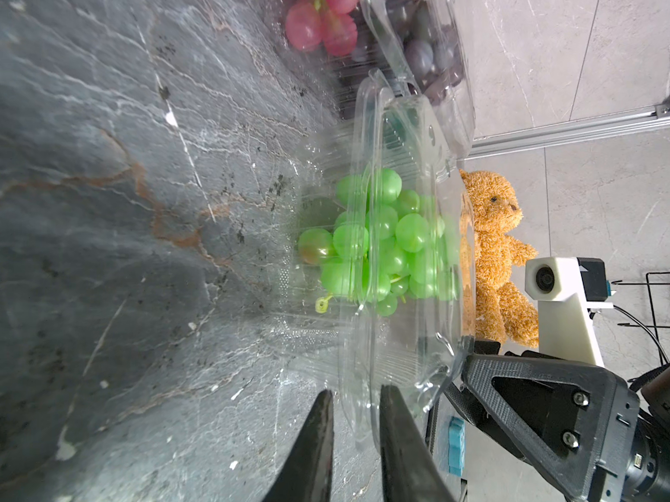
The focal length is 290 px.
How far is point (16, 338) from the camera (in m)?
0.067
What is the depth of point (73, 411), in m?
0.075
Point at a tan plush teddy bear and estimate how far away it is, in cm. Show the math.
Position in the image: (501, 254)
Edges: (494, 173), (511, 338)
Span in pixels = √((511 − 494)² + (338 − 173)²) = 166 px
Real span ≈ 27.2 cm
Distance from the camera = focal length × real span / span in pixels = 290 × 27.2 / 166 = 47.5 cm
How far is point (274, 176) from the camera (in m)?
0.140
